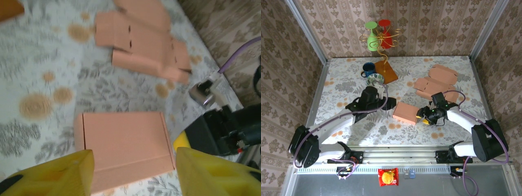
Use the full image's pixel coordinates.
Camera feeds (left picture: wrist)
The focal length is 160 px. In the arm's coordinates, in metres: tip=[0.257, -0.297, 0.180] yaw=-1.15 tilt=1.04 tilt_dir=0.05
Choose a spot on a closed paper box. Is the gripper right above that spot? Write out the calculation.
Closed paper box: at (124, 147)
Where the gripper would land: (72, 171)
Gap right in the picture ≈ 0.056 m
Gap up in the picture ≈ 0.031 m
Picture right, in the arm's axes = (cos(yaw), sin(yaw)) = (cos(-1.15), sin(-1.15)) = (0.408, -0.913)
Picture up, in the arm's axes = (-sin(yaw), cos(yaw)) = (0.913, 0.408)
Move = gap right × picture right + gap up × picture up = 0.056 × (0.408, -0.913) + 0.031 × (0.913, 0.408) = (0.051, -0.038) m
New position = tip + move = (0.257, -0.297) + (0.051, -0.038) = (0.308, -0.335) m
Length of the move = √(0.051² + (-0.038)²) = 0.064 m
Lined up (within 0.02 m)? 0.064 ≥ 0.02, so no
